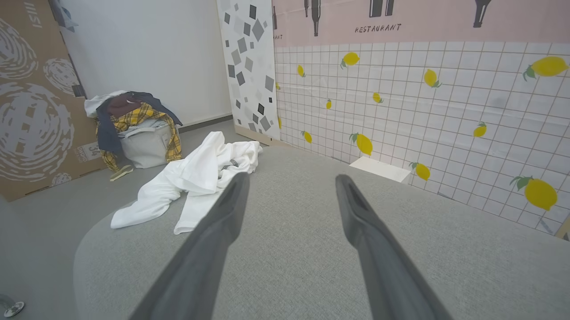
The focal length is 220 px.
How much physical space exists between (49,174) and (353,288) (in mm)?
1742

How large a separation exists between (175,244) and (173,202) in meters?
0.116

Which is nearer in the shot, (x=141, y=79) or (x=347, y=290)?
(x=347, y=290)

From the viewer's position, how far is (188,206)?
0.403 metres

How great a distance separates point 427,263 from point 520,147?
0.663 metres

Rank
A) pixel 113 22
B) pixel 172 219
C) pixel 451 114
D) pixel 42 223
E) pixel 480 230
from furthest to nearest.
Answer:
pixel 113 22 > pixel 42 223 > pixel 451 114 > pixel 172 219 > pixel 480 230

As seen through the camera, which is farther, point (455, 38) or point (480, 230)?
point (455, 38)

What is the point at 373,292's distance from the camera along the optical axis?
67mm

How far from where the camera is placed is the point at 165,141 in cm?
135.8

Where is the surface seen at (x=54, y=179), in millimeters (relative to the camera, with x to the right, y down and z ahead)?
(-1365, 117, 1244)

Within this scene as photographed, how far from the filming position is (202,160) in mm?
412

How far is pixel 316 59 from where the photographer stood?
3.351 feet

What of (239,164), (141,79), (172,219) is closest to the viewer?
(172,219)

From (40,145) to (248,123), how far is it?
118.7cm

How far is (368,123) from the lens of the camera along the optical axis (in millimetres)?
950

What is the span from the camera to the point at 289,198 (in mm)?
398

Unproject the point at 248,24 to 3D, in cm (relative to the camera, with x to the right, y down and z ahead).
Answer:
(-21.1, -77.3, 124.3)

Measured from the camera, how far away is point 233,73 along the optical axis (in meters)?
1.517

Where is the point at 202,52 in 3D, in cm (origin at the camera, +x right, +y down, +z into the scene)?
(-67.2, -87.8, 178.1)

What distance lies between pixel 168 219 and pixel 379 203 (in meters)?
0.364

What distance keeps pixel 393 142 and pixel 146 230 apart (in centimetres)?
88.7

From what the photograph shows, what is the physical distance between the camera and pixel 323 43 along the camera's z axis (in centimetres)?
96.9

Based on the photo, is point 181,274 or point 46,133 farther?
point 46,133
